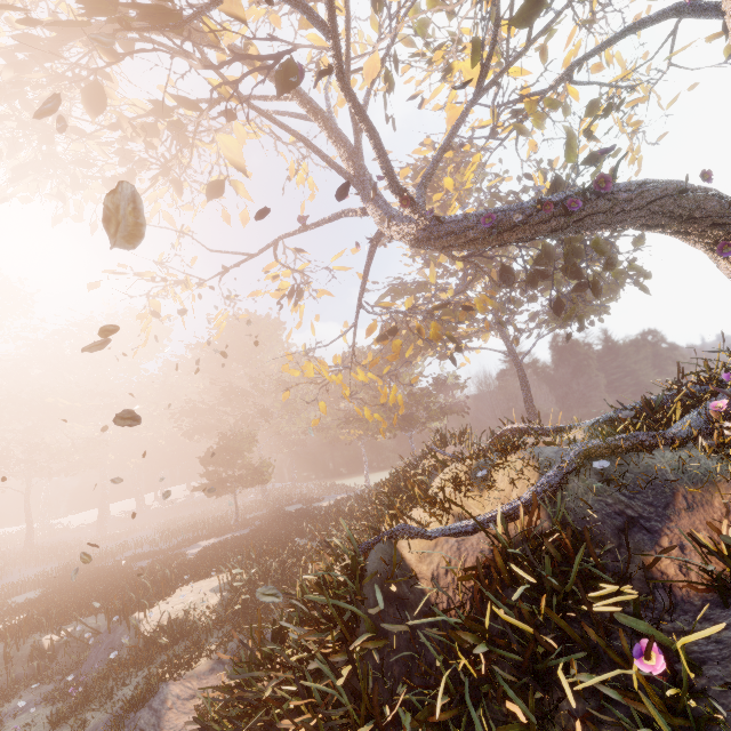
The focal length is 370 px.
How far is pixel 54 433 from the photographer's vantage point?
55281mm

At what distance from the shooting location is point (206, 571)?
19.2m

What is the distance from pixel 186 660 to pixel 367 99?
66.0 feet

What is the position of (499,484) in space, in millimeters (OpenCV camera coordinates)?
(3009, 2676, 8195)

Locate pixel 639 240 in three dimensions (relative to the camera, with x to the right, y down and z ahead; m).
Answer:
(11.34, -5.18, 15.15)

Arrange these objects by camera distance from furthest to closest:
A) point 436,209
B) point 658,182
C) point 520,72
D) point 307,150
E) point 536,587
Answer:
1. point 436,209
2. point 307,150
3. point 520,72
4. point 658,182
5. point 536,587

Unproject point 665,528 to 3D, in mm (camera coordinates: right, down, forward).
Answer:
(4396, 2387, 5359)

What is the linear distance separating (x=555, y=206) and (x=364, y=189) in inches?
249

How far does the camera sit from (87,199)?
17.6m

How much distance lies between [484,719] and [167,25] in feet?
40.4

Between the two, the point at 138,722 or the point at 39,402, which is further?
the point at 39,402

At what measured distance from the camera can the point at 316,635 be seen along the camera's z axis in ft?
18.2

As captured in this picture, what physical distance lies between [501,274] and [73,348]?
209 ft

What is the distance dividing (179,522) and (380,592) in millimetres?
54073

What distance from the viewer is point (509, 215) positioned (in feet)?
27.5

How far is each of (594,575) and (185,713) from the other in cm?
1189

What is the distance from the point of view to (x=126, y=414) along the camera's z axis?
4.45 metres

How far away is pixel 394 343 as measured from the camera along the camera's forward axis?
62.6ft

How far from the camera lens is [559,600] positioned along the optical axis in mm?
4473

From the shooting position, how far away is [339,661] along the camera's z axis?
16.9ft

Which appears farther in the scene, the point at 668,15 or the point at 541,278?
the point at 541,278

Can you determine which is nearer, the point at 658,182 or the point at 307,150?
the point at 658,182

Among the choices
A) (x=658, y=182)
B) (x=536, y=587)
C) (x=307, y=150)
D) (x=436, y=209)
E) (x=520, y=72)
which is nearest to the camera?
(x=536, y=587)
